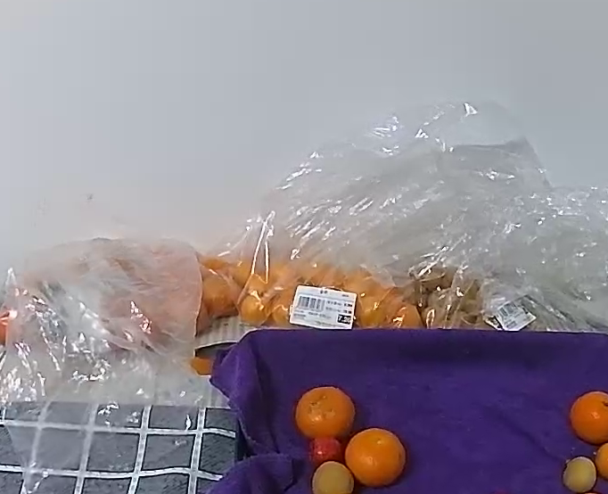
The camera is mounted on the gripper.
Q: In this image, which is closer: the spot at [594, 369] or the spot at [478, 193]?
A: the spot at [594, 369]
Q: From the spot at [555, 103], how far is the spot at [249, 358]?
A: 406mm
Q: Is the distance from the camera to the spot at [555, 103] smaller than the distance from the camera to the spot at [505, 445]? Return a boolean.
A: false
Q: distance the spot at [500, 251] and the spot at [505, 445]
A: 214mm
Q: Does the spot at [50, 412] appear closer to the camera than the spot at [500, 251] in this picture? Return a boolean.
A: true
Q: What is the depth value of the spot at [249, 358]?
A: 407mm
